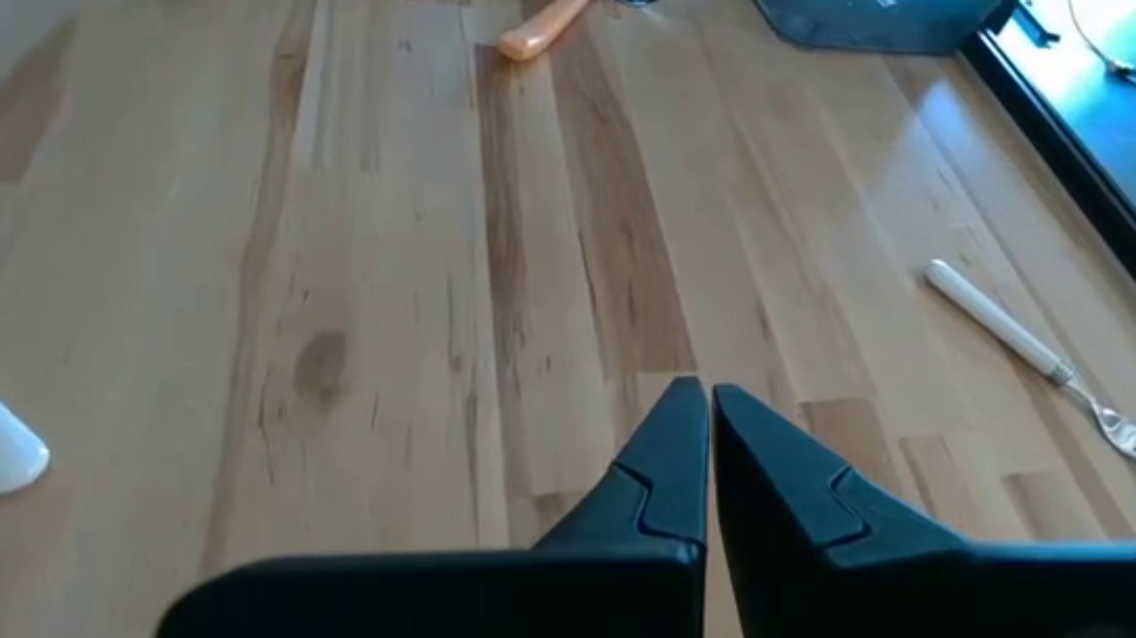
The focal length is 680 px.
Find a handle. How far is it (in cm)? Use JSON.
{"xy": [965, 293], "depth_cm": 37.2}
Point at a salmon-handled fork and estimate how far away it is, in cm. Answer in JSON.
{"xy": [524, 40], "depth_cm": 39.8}
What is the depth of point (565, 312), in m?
0.30
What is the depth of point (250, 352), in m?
0.25
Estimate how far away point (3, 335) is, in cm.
23.1
